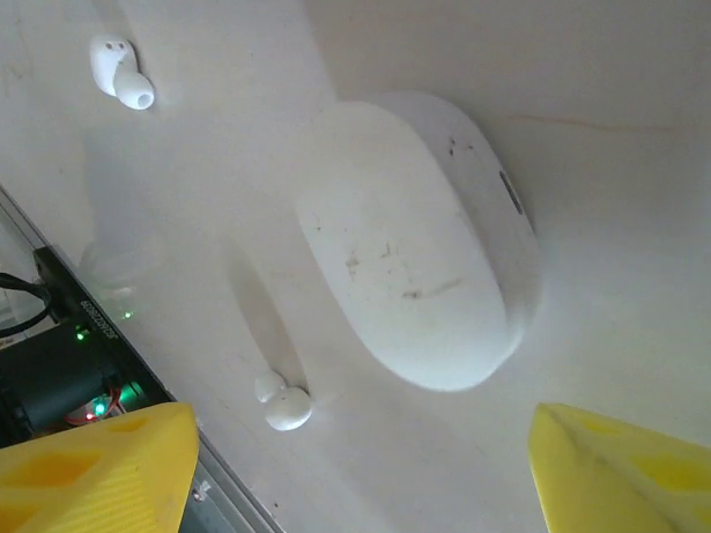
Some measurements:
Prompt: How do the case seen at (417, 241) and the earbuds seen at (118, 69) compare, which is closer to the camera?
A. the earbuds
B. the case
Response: B. the case

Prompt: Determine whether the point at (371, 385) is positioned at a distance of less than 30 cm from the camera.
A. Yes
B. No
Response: A. Yes

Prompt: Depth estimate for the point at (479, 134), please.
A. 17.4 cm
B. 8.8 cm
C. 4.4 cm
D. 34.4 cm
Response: B. 8.8 cm

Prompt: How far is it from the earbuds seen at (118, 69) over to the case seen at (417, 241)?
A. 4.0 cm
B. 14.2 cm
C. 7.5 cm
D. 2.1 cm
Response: B. 14.2 cm

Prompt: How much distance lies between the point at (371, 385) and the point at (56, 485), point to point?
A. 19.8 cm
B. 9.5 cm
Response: B. 9.5 cm

